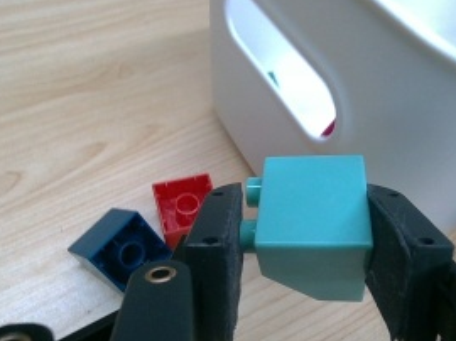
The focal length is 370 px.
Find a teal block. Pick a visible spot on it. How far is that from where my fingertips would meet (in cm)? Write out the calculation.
Where the fingertips would meet: at (296, 219), depth ≈ 11.4 cm
Teal block: at (308, 237), depth ≈ 9.0 cm
Ahead = object depth − fingertip depth = 9.0 − 11.4 = -2.4 cm
Right of the fingertips ≈ 0.1 cm
Down from the fingertips ≈ 0.3 cm
Straight-line distance = √(ahead² + right² + down²) = √((-2.4)² + 0.1² + 0.3²) = 2.4 cm
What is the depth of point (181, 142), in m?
0.244
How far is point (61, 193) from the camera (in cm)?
21.2
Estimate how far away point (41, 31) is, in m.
0.280
